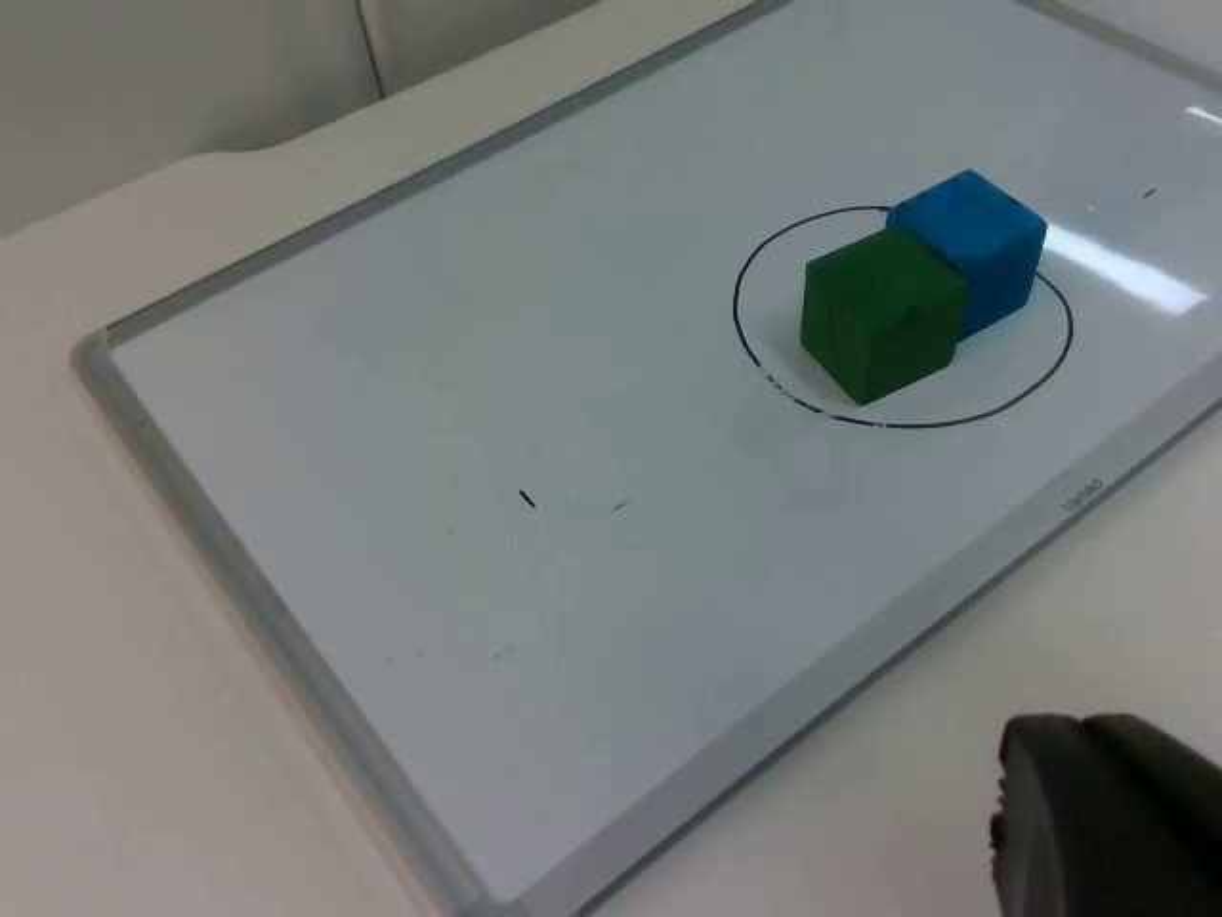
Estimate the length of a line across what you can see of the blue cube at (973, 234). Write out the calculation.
Real size ~ 6.9 cm
Edges: (940, 184), (1020, 307)
Size in pixels = sqrt((1020 - 940)**2 + (307 - 184)**2) = 147 px
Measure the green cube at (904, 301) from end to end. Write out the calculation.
Real size ~ 7.5 cm
Edges: (804, 349), (960, 276)
Size in pixels = sqrt((960 - 804)**2 + (349 - 276)**2) = 172 px
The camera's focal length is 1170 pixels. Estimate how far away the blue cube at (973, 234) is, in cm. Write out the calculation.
Depth = focal length * real size / size in pixels = 1170 * 6.9 / 147 = 54.9 cm
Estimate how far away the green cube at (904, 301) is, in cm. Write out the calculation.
Depth = focal length * real size / size in pixels = 1170 * 7.5 / 172 = 51.0 cm
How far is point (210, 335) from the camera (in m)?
0.59
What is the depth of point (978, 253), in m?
0.51
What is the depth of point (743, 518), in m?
0.49
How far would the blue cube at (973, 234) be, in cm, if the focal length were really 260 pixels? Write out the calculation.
Depth = focal length * real size / size in pixels = 260 * 6.9 / 147 = 12.2 cm
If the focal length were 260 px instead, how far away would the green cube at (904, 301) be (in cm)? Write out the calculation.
Depth = focal length * real size / size in pixels = 260 * 7.5 / 172 = 11.3 cm
